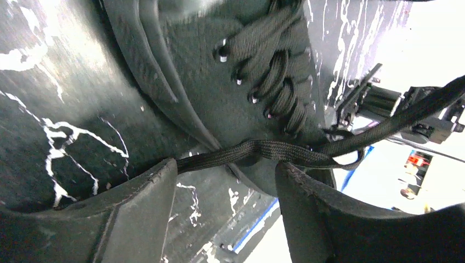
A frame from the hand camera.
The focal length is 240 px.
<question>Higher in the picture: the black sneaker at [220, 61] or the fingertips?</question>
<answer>The black sneaker at [220, 61].</answer>
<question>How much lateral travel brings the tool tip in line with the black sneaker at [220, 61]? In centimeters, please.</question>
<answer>Left 0.1 cm.</answer>
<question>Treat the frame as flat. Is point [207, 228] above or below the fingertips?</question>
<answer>Below.</answer>
